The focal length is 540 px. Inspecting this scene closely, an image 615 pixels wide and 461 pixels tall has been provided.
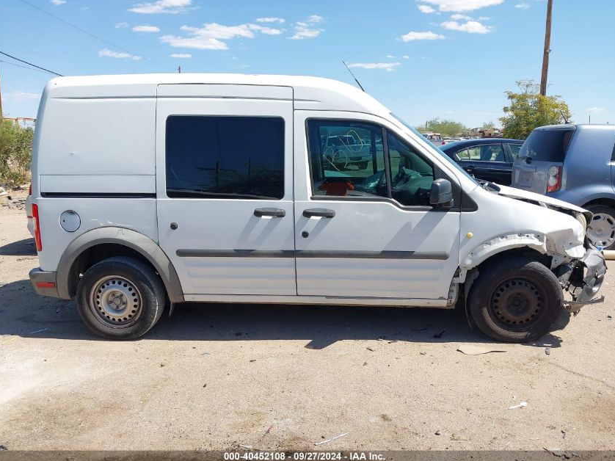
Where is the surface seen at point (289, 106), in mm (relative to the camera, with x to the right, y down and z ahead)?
(-157, -1081, 4716)

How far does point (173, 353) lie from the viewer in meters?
4.80

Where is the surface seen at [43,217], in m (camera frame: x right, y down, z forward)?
(-2.38, -0.12, 4.88)

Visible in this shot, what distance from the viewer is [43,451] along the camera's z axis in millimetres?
3348

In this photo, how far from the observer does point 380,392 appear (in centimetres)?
403

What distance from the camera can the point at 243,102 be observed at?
4728mm

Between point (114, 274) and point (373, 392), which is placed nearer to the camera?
point (373, 392)

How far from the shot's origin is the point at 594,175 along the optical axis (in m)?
7.60

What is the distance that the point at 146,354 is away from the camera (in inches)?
189

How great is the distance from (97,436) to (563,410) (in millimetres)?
3161

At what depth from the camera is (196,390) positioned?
409cm

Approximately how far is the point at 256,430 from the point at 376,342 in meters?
1.73

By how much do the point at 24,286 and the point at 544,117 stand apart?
842 inches

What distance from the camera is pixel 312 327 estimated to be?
211 inches

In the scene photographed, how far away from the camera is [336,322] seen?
5468 mm

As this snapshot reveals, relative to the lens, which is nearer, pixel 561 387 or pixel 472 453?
pixel 472 453

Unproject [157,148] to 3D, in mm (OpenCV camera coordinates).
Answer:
(-1323, -721, 4755)

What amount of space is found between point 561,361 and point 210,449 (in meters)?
3.02

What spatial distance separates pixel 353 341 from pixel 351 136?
1.87 m

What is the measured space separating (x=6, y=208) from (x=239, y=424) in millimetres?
12575

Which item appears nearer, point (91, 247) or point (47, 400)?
point (47, 400)

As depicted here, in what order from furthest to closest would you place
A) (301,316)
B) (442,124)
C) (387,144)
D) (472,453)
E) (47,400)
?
(442,124), (301,316), (387,144), (47,400), (472,453)

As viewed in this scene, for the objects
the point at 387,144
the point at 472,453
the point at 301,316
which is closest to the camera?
the point at 472,453
